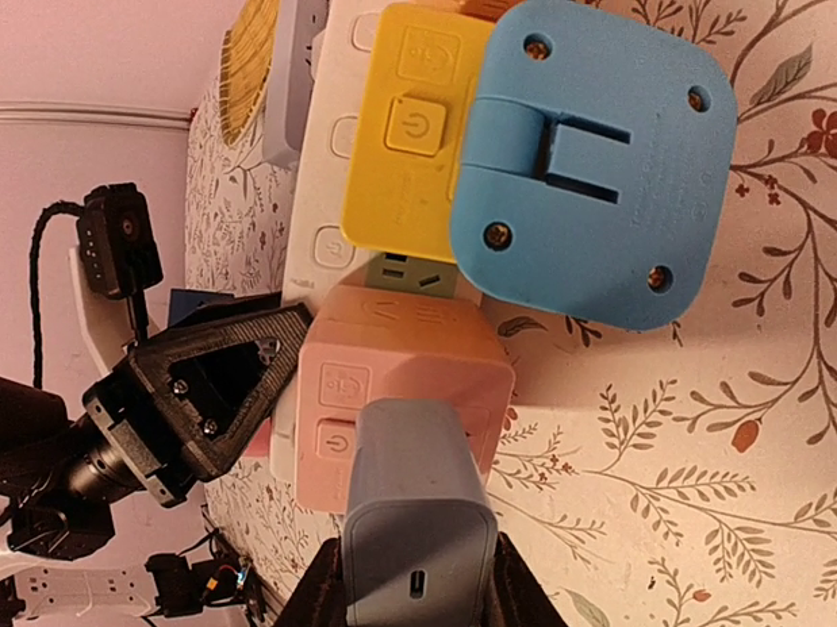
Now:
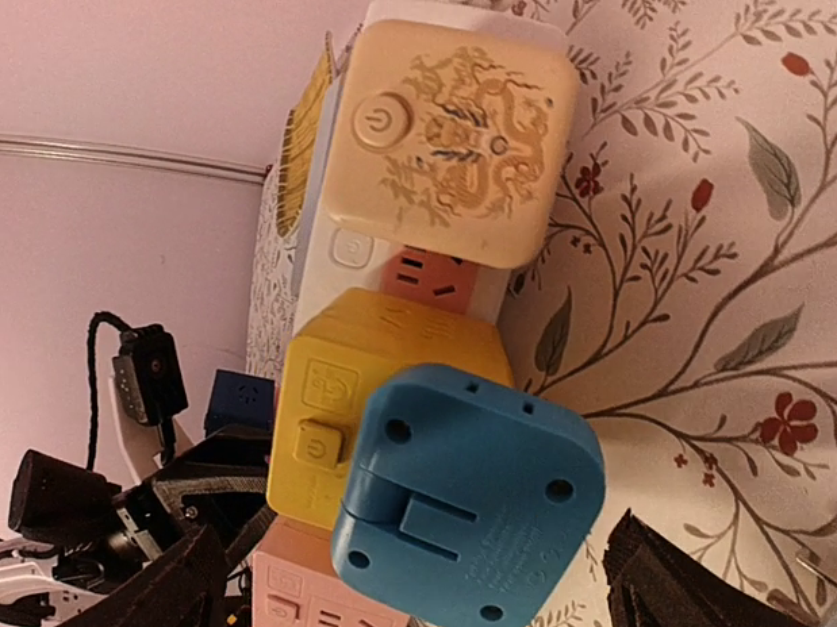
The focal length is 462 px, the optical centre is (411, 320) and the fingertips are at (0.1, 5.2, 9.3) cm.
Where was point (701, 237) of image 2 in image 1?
[710, 11]
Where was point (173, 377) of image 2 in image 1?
[147, 242]
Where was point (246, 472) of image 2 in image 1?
[250, 316]
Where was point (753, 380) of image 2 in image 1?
[788, 106]
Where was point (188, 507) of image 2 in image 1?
[176, 381]
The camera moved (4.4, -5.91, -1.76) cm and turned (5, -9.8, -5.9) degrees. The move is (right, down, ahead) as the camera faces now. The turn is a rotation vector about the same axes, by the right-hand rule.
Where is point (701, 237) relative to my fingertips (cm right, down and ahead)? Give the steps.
In image 1: (710, 11)
Lens distortion: too large to triangulate
Depth ≈ 11.3 cm
Right of the camera ≈ 8.3 cm
Down from the camera ≈ -2.4 cm
Offset = (right, down, depth) - fingertips = (8.3, -2.4, 11.3) - (0.1, 5.2, 9.3) = (8.2, -7.6, 2.0) cm
Between the fingers? no
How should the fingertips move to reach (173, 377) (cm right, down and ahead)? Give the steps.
In image 1: (147, 242)
Lens distortion: too large to triangulate
Depth ≈ 24.2 cm
Right of the camera ≈ -13.7 cm
Down from the camera ≈ 3.3 cm
Offset = (right, down, depth) - fingertips = (-13.7, 3.3, 24.2) - (0.1, 5.2, 9.3) = (-13.8, -1.9, 14.9) cm
Between the fingers? no
